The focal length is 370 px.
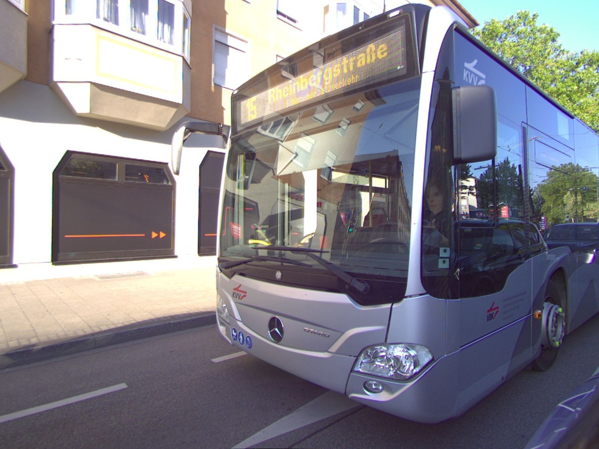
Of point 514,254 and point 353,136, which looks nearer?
point 353,136

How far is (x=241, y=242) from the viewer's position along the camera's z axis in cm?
406

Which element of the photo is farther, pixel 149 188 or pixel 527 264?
pixel 149 188

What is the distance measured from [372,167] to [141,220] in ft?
20.3

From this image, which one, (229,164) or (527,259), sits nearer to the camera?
(527,259)

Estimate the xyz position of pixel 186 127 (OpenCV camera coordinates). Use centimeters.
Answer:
(-117, -97, 377)

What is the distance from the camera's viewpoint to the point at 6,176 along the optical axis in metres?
7.15

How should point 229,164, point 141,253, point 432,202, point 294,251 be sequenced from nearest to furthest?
point 432,202, point 294,251, point 229,164, point 141,253

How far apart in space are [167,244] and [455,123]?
867 cm

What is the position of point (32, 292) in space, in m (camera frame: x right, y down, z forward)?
(-4.73, 1.17, 6.26)

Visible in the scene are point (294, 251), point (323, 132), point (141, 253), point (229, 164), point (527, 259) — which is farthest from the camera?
point (141, 253)

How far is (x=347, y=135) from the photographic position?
3.01m

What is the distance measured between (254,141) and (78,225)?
6.39 meters

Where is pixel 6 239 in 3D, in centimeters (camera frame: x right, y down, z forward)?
(-600, 29, 718)

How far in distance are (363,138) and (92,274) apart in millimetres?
7663

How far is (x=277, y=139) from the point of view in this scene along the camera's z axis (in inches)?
141

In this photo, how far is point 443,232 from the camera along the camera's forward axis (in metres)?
2.71

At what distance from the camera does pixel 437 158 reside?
234 centimetres

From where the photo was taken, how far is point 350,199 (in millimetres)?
3817

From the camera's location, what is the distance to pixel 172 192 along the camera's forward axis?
979 centimetres

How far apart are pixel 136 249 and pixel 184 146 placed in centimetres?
631

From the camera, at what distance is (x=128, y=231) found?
29.5 feet

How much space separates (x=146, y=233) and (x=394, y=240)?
8.14m
